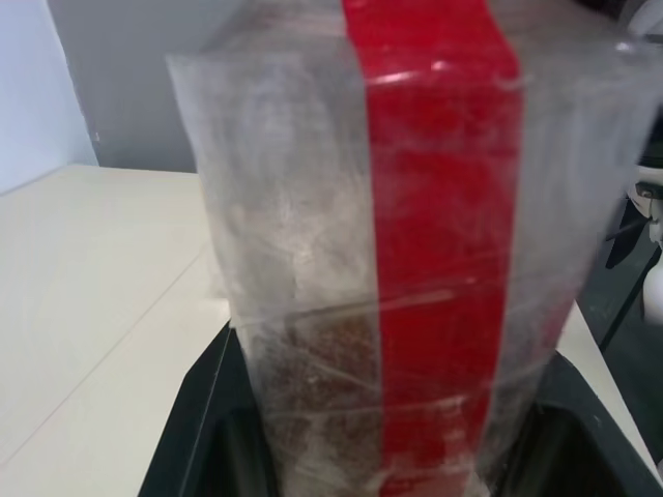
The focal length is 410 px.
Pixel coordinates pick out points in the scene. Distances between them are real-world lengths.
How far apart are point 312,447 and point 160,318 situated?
346 mm

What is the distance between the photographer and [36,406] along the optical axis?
0.29m

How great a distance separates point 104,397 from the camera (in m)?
0.30

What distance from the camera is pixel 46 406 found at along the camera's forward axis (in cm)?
28.8

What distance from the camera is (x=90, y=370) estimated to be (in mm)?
318

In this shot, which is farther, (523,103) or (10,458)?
(10,458)

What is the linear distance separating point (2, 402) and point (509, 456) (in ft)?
1.17

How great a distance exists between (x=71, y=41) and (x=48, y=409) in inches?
26.04

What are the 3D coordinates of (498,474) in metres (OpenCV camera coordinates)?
(0.027, 0.037, 0.067)

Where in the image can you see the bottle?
[415,260]

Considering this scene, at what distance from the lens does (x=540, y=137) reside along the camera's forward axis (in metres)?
0.06

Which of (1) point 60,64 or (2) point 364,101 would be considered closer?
(2) point 364,101

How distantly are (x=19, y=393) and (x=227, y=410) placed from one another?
33.2cm

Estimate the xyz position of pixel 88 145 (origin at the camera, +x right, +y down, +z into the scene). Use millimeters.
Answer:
(-470, -202, 776)

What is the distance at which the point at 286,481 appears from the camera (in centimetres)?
6.6

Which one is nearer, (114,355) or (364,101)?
(364,101)

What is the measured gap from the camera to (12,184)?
633mm

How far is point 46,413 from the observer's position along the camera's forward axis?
0.28 meters
